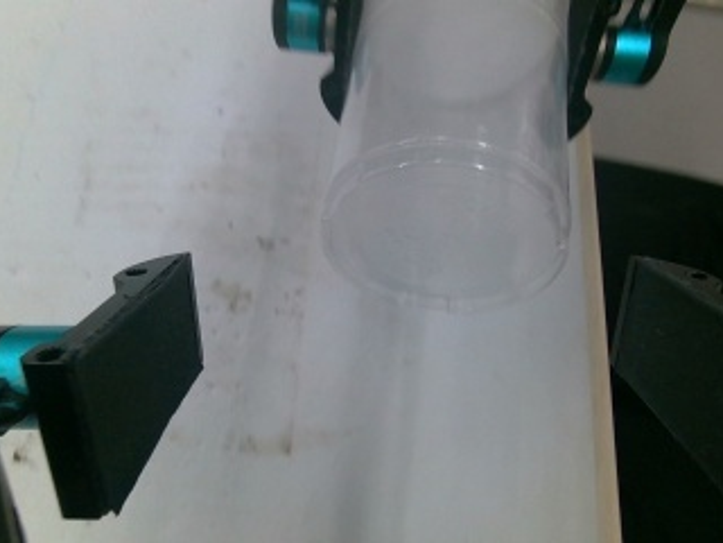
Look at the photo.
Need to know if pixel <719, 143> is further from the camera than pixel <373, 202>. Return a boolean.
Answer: true
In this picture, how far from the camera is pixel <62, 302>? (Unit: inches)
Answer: 9.4 in
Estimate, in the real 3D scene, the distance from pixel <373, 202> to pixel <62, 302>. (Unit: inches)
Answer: 7.8 in
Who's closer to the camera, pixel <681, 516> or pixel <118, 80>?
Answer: pixel <118, 80>
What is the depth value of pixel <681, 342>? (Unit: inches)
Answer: 3.4 in
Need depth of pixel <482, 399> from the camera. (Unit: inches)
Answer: 9.0 in
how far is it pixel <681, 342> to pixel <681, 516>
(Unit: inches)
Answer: 13.6 in
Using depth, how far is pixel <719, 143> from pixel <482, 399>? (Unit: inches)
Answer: 41.6 in
